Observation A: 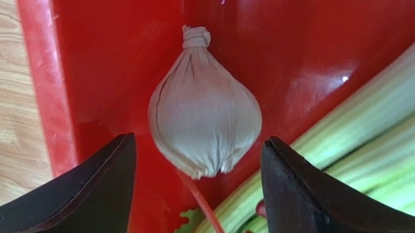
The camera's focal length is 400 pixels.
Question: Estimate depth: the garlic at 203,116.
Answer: Looks like 15.1cm.

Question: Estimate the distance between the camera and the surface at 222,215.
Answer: It's about 20.2cm away.

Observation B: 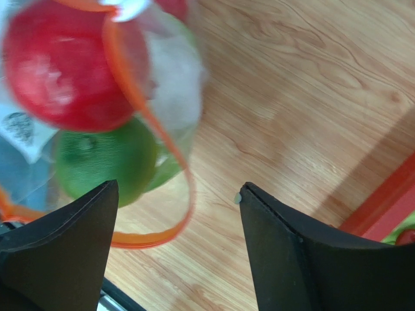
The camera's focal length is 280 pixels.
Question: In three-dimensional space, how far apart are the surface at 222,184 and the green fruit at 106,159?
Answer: It's about 16.2cm.

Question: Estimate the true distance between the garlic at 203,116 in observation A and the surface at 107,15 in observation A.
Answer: Close to 5.1cm.

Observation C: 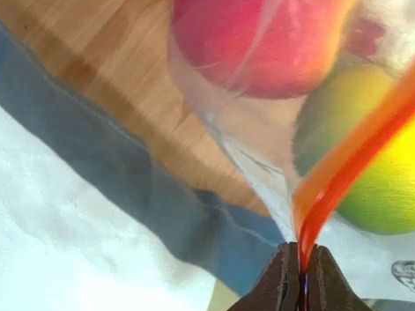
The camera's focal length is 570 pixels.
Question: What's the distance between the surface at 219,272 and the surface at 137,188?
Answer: Roughly 6.1cm in a straight line.

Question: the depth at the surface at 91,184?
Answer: Close to 25.5cm.

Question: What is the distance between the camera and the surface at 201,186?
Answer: The depth is 39.5cm.

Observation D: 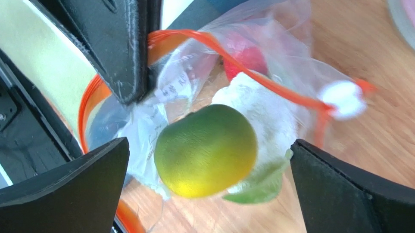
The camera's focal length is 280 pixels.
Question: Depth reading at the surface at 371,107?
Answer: The surface at 371,107 sits about 33.6cm away.

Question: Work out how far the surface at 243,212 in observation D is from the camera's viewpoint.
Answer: The camera is 38.3cm from the surface at 243,212 in observation D.

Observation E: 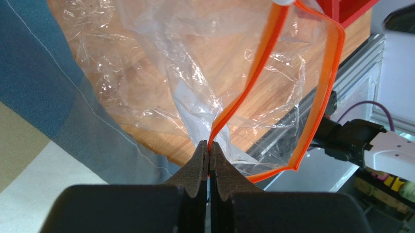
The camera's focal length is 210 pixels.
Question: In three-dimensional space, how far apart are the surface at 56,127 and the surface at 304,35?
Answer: Best guess: 38.8cm.

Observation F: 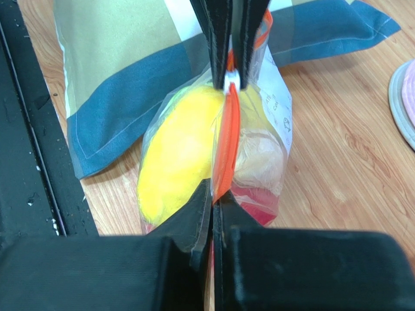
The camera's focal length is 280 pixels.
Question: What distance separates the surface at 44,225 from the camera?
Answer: Depth: 32.5cm.

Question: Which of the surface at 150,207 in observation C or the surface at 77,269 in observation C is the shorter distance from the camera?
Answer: The surface at 77,269 in observation C, by the look of it.

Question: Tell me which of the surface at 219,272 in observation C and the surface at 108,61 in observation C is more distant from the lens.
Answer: That would be the surface at 108,61 in observation C.

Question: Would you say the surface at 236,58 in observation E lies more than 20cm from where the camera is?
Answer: yep

